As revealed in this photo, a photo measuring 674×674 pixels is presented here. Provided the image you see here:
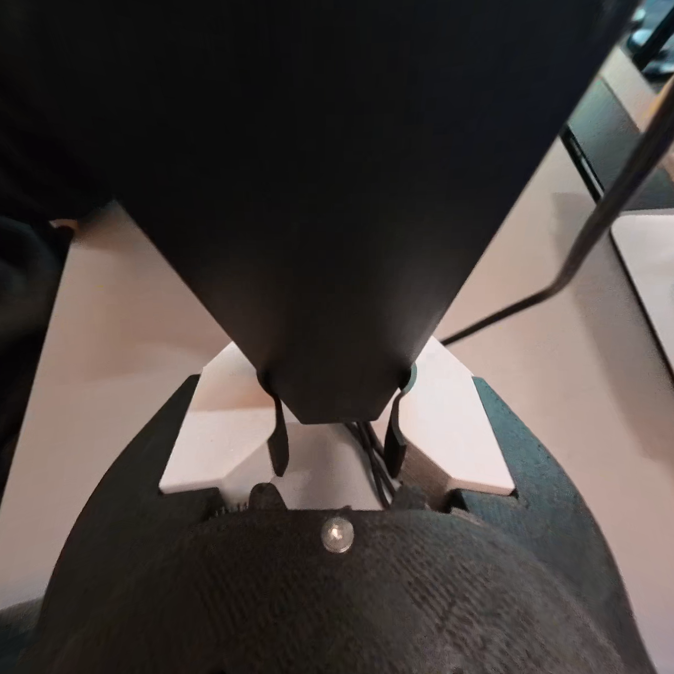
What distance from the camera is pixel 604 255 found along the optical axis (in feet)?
1.003

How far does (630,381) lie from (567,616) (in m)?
0.318

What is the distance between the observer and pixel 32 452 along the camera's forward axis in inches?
8.68

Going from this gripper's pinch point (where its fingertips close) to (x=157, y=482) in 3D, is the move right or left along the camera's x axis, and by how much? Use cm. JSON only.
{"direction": "left", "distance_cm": 3.9}

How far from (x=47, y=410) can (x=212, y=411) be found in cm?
25.8

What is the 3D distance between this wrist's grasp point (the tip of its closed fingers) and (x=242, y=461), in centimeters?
10.0

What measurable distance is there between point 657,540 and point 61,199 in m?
0.579

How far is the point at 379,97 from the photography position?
3.2cm

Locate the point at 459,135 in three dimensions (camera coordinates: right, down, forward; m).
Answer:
(0.015, -0.025, 0.035)

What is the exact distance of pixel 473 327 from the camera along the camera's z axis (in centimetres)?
27.1

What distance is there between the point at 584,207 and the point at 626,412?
23.3 centimetres

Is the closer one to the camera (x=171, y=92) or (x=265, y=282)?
(x=171, y=92)

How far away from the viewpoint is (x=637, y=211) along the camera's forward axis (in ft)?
1.074

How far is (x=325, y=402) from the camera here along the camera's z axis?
0.364 ft

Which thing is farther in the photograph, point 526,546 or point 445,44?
point 526,546

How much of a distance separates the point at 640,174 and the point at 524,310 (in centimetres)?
24.2

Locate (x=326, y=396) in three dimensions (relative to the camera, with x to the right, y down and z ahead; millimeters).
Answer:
(-4, 22, 106)

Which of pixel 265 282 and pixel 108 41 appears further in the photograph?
pixel 265 282

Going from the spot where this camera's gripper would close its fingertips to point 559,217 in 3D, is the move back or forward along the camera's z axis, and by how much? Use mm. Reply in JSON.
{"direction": "forward", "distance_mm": 170}

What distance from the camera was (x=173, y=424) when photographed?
7.3 cm

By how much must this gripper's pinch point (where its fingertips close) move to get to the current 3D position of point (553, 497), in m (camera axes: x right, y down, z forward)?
(0.045, 0.048, -0.094)

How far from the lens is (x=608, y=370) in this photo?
0.853ft

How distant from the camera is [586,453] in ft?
0.770

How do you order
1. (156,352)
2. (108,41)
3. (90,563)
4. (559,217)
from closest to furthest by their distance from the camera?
(108,41), (90,563), (156,352), (559,217)

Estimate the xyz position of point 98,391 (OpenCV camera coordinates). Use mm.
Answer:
(-201, 46, 238)

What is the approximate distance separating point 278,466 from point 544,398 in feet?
0.866

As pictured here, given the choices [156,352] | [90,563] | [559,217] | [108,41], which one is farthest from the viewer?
[559,217]
